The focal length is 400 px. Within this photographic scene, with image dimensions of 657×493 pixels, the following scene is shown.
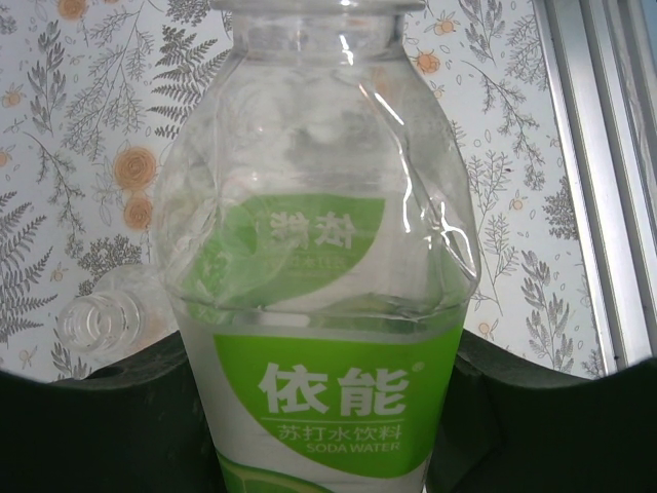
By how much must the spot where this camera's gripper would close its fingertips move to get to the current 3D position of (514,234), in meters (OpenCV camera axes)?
(0.158, -0.029, 0.185)

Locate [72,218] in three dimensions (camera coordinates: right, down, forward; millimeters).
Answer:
(-227, -26, 358)

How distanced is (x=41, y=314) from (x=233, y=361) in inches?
14.38

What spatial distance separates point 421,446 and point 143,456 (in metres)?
0.053

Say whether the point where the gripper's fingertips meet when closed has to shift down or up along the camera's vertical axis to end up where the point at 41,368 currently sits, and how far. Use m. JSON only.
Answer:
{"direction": "down", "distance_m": 0.086}

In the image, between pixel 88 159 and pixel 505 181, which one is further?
pixel 88 159

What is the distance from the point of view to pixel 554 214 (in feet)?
1.097

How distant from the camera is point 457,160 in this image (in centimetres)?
33.6

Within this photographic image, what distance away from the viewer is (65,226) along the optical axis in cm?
35.8

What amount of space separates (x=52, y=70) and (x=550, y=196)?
0.464 m

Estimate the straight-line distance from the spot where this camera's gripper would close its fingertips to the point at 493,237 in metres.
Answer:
0.234

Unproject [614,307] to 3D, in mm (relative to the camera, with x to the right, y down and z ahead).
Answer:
(237, 49, 325)

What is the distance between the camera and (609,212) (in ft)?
1.090

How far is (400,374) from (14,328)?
404 mm

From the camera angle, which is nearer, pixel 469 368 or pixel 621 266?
pixel 469 368

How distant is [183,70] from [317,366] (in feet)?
1.224

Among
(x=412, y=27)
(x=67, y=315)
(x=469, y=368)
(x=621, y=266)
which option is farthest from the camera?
(x=412, y=27)

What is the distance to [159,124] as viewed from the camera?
1.188ft

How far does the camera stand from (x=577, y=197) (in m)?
0.335

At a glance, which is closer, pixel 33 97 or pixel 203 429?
pixel 203 429

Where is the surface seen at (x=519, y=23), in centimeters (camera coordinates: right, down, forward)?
(17.3, -19.8, 35.2)

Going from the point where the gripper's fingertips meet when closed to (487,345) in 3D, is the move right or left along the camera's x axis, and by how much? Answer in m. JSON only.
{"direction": "right", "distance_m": 0.036}

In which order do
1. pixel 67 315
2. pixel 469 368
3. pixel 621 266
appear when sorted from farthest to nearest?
1. pixel 621 266
2. pixel 67 315
3. pixel 469 368

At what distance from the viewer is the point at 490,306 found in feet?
1.082

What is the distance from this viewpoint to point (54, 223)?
358mm

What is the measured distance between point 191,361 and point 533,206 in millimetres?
330

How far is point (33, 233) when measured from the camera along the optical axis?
359mm
